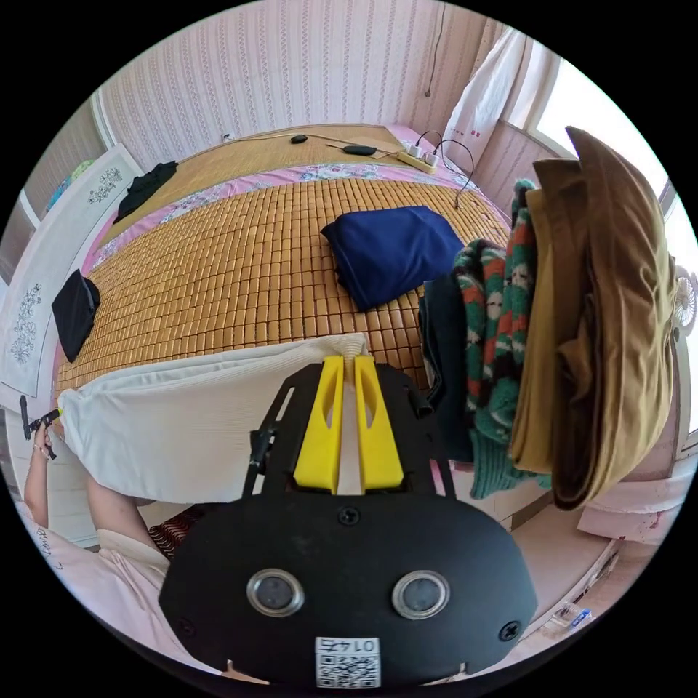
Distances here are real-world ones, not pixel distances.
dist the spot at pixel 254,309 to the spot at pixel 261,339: 6.3 centimetres
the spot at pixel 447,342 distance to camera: 18.3 centimetres
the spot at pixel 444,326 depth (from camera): 18.5 centimetres
